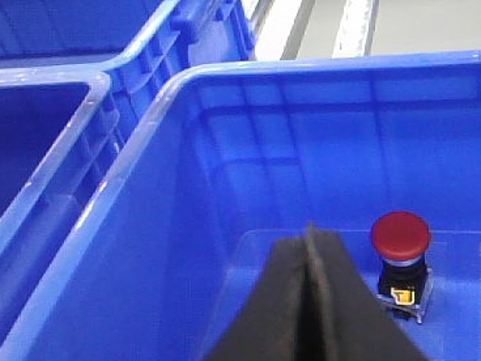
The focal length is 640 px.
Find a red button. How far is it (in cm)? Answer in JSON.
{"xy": [400, 237], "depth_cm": 40.2}
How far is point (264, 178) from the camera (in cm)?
48.9
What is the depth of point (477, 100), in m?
0.411
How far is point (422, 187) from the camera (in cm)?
46.5
